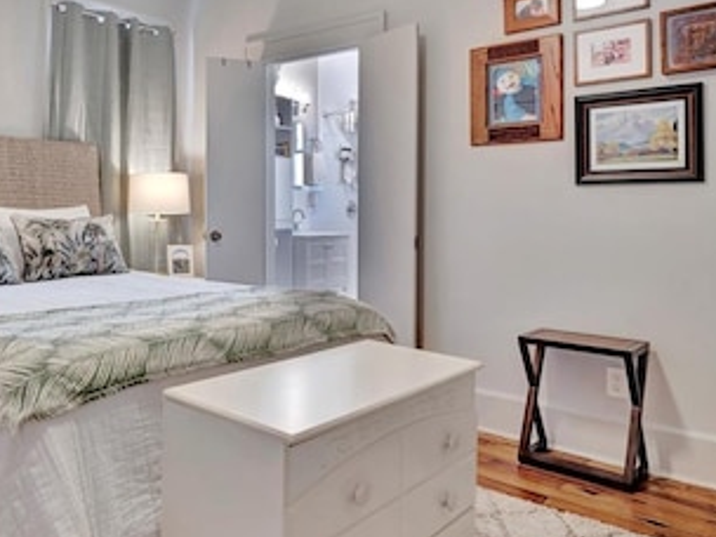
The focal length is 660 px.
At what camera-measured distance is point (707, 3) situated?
283 centimetres

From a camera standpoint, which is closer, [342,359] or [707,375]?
[342,359]

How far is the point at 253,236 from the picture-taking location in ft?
14.0

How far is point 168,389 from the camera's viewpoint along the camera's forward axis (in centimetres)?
165

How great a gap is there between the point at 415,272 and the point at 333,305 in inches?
46.2

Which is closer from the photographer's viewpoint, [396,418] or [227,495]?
[227,495]

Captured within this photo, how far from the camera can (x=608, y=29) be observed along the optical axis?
120 inches

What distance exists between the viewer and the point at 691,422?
9.86ft

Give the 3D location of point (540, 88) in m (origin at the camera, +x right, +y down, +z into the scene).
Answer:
(0.83, -0.86, 3.23)

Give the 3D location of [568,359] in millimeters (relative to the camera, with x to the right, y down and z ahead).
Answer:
(910, 391, 3233)

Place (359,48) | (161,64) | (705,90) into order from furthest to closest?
1. (161,64)
2. (359,48)
3. (705,90)

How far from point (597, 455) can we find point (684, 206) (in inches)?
44.7

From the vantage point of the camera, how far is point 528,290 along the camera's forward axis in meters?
3.34

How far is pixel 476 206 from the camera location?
3.46 metres

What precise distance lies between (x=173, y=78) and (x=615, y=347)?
330cm

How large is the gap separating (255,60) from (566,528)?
3147mm

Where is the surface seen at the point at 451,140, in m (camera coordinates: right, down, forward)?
(0.46, -0.68, 3.53)

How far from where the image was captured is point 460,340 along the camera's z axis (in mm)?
3556

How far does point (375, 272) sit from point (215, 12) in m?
2.25

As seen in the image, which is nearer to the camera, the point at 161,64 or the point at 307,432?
the point at 307,432

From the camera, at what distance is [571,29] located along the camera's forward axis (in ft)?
10.3

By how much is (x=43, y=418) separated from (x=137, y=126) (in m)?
3.24

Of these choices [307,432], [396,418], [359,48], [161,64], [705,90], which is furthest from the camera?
[161,64]
